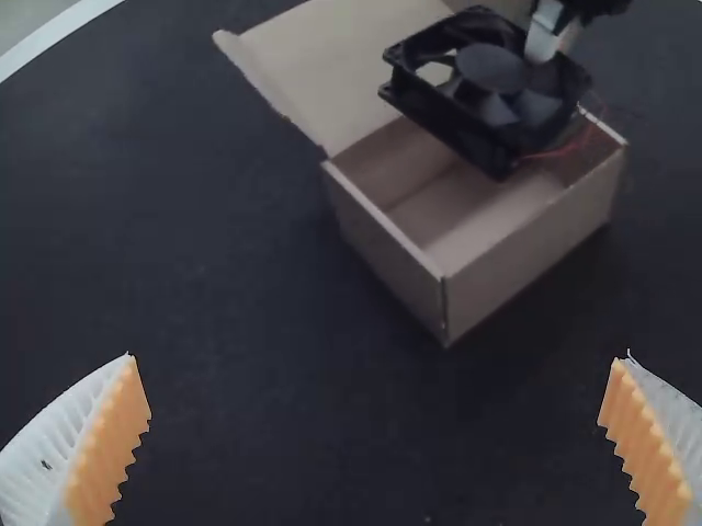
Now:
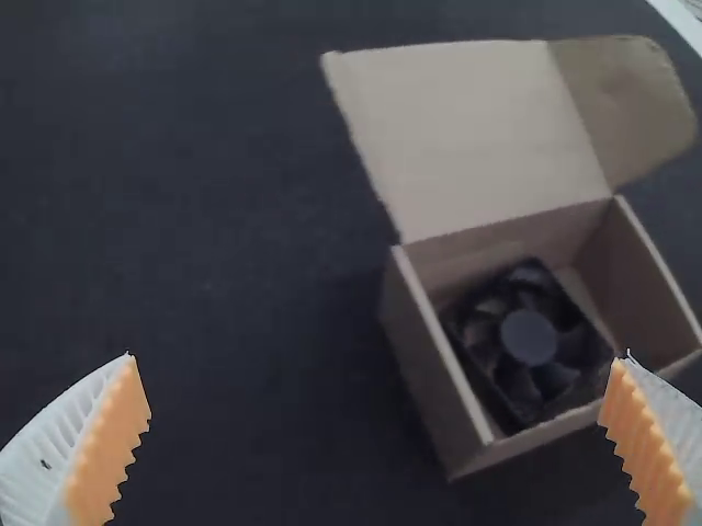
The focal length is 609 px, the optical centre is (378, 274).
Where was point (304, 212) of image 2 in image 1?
[259, 183]
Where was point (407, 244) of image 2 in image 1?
[333, 158]
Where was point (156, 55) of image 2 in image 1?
[102, 116]
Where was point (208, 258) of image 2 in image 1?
[192, 246]
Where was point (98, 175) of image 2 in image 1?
[85, 223]
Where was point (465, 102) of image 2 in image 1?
[343, 38]
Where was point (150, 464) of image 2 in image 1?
[190, 424]
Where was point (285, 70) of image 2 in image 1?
[212, 85]
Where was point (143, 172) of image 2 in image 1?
[120, 205]
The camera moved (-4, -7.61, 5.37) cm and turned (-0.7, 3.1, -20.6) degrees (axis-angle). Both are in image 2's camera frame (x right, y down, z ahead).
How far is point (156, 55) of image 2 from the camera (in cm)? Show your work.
In image 1: (102, 116)
Lens distortion: too large to triangulate
Depth by eye ~ 55.9 cm
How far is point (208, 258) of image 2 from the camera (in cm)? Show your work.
In image 1: (192, 246)
Lens distortion: too large to triangulate
Depth by eye ~ 43.2 cm
